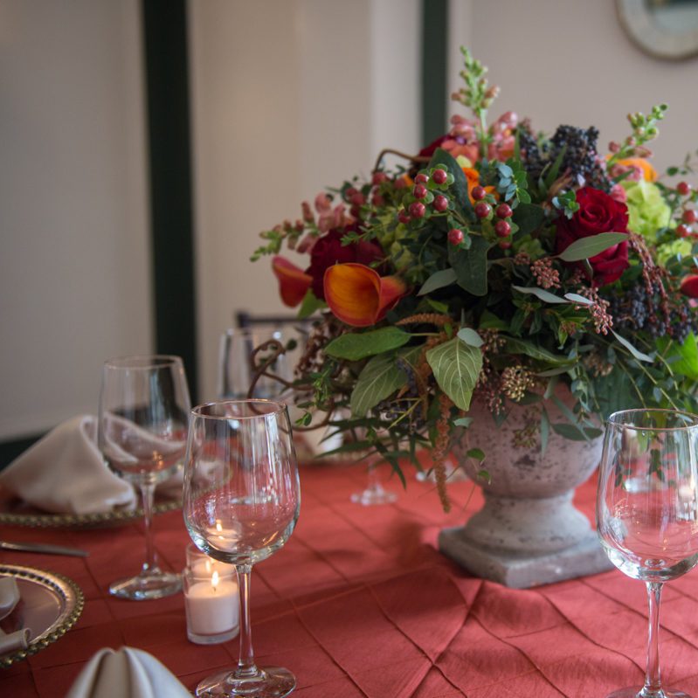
[request] Could a parallel gripper set to 4 in close around the stone urn vase?
[reply] no
[request] Identify whichever of the stone urn vase and the folded napkin near <125, 677> lies farther from the camera.
[reply] stone urn vase
